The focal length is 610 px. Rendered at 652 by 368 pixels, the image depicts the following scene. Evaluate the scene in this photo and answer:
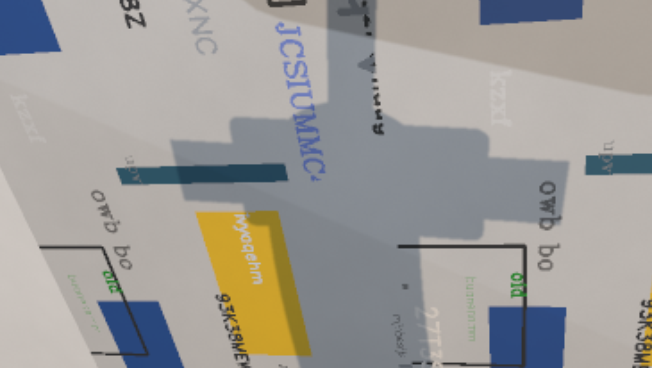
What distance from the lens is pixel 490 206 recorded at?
22.0cm

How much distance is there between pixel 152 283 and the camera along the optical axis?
0.280 metres

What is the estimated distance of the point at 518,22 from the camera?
7.41 inches

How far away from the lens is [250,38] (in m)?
0.214

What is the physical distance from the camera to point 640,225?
0.208 m
